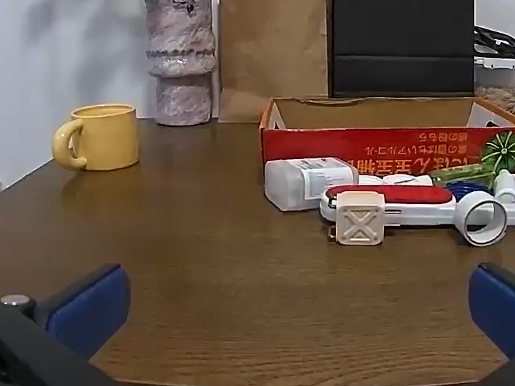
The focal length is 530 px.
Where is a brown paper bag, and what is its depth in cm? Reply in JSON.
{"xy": [274, 25], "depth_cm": 97.0}
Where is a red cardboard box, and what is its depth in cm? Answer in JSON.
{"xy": [376, 134], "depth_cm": 60.2}
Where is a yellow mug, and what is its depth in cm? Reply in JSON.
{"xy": [103, 131], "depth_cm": 67.9}
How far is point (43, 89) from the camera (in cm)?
107.8
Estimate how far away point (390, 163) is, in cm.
61.1
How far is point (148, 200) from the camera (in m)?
0.582
